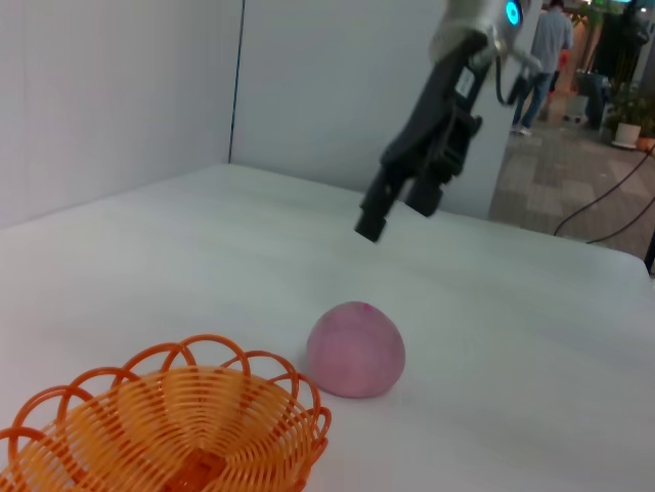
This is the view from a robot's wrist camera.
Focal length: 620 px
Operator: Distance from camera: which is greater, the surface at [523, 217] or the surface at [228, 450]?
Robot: The surface at [523, 217] is farther.
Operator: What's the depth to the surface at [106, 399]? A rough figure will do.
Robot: The depth is 28cm.
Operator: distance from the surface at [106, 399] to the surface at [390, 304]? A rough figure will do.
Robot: Straight line: 27cm.
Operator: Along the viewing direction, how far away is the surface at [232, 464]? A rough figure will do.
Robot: 29cm.
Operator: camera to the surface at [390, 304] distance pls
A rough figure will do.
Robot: The depth is 50cm.
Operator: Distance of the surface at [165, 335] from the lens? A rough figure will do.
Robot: It's about 41cm away.
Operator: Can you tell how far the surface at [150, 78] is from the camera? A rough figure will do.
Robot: Looks like 66cm.
